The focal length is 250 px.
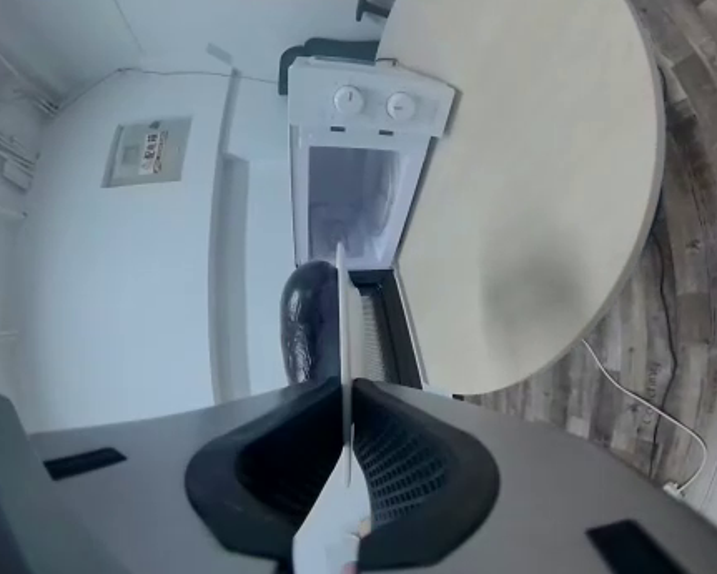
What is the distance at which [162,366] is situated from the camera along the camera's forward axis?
105.3 cm

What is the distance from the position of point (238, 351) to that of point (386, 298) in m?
1.048

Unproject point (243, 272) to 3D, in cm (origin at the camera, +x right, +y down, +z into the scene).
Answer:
(-63.1, -7.4, 130.0)

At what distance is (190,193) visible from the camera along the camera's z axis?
111.5 cm

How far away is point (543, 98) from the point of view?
183 millimetres

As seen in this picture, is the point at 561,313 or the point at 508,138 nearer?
the point at 561,313

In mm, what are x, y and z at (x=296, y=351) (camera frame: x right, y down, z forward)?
(-36, 39, 144)

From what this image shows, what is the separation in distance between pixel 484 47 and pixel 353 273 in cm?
50.4

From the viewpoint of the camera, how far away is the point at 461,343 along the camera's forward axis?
382 mm

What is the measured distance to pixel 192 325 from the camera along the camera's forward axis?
3.614ft

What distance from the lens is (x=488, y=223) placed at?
30.5 cm

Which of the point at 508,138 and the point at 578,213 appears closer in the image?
the point at 578,213

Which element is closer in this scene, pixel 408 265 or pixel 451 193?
pixel 451 193

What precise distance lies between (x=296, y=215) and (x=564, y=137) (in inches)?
16.90

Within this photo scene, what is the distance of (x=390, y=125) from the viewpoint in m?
0.328

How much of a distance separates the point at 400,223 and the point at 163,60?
1.944 meters

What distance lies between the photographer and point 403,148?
0.391 meters

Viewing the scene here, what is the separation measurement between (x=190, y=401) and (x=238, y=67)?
6.592 feet

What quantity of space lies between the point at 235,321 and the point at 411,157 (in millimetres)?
1234

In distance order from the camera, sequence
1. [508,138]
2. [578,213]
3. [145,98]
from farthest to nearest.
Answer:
1. [145,98]
2. [508,138]
3. [578,213]

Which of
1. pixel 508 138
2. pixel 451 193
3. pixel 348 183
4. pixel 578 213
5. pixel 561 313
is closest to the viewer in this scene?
pixel 578 213

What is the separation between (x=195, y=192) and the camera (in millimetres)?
1121

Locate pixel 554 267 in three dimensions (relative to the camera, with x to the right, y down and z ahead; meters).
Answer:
(0.195, -0.015, 0.214)
